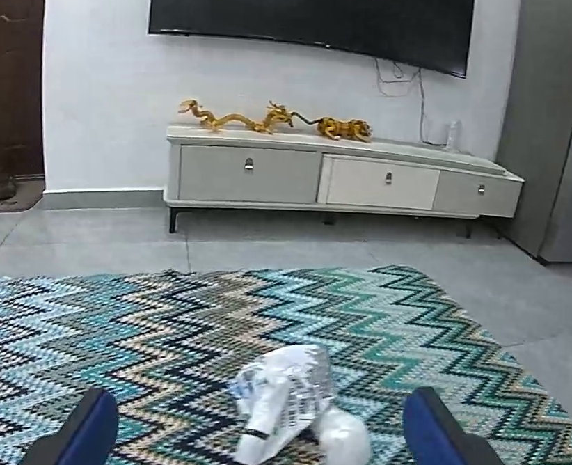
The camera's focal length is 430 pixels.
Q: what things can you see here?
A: there's a zigzag-patterned rug, a crumpled white plastic item with printing on it, a long low cabinet with drawers, golden dragon and tiger-like figurines, a clear bottle, a wall-mounted tv with cables, part of a tall grey cabinet, a brown door and two dark gripper fingers.
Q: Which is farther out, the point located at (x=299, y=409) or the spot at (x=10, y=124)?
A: The spot at (x=10, y=124) is farther.
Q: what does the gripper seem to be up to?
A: it looks like it's about to pick up, or has just put down, the crumpled white plastic item on the rug, though one photo can't say which.
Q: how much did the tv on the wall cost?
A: i can't tell what the tv cost from a photo.
